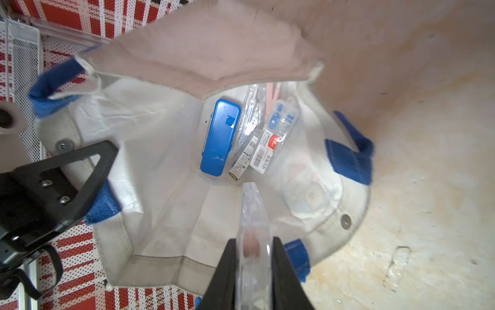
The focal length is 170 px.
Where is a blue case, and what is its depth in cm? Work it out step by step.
Location: (225, 115)
Endpoints: (209, 174), (229, 102)
Span in the image = sqrt((229 - 209)^2 + (174 - 102)^2) = 75 px
Physical span: about 14.2 cm
Distance = focal length * physical span / span in the image = 170 * 14.2 / 75 = 32.2 cm
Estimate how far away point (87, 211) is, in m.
0.174
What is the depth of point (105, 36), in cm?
56.3
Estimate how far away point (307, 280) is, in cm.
28.4
